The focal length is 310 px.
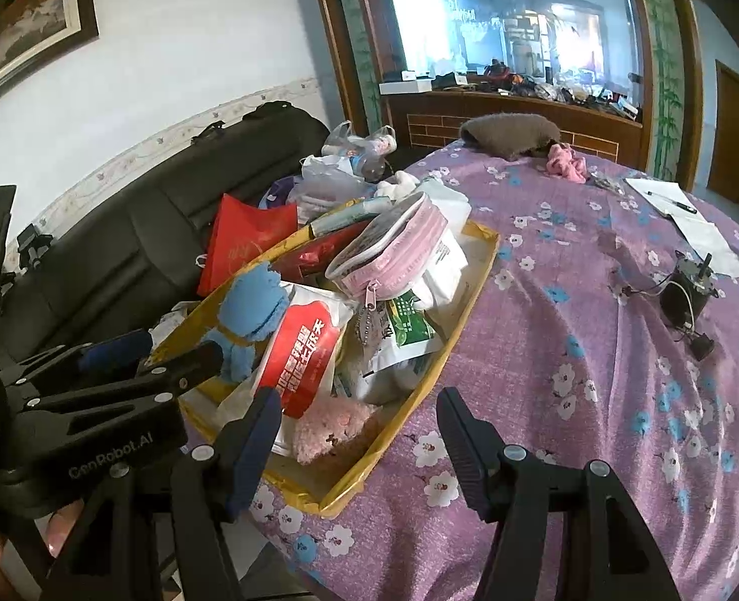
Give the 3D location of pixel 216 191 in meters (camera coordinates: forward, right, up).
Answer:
(1.011, -0.565, 0.412)

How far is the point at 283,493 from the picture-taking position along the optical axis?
12.6 centimetres

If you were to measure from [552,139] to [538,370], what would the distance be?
591 mm

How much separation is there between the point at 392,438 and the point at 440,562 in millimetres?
81

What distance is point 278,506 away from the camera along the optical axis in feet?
0.530

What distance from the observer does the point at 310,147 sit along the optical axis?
4.223 feet

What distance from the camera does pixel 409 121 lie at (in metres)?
1.303

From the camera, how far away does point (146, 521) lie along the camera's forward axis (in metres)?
0.049

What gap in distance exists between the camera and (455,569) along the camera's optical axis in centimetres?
11.6

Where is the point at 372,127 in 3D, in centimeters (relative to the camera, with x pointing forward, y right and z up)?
(158.8, 2.3, 99.0)

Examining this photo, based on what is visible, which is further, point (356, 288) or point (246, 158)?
point (246, 158)

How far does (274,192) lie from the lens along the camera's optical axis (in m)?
1.150

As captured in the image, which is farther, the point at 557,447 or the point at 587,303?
the point at 587,303

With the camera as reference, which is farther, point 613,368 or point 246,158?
point 246,158

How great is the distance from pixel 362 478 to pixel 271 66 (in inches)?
69.30

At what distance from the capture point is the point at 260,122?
1138 millimetres

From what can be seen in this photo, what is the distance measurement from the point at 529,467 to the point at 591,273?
305 mm

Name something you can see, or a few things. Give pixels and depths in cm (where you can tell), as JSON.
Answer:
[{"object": "pink pouch", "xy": [391, 252], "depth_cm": 18.8}, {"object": "red tissue pack", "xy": [307, 352], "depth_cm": 19.3}, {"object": "blue plush toy", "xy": [254, 308], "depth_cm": 17.6}, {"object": "yellow tray", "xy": [442, 352], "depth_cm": 18.5}, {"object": "pen", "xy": [682, 206]}, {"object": "brown knit hat", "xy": [513, 129], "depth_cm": 53.8}]
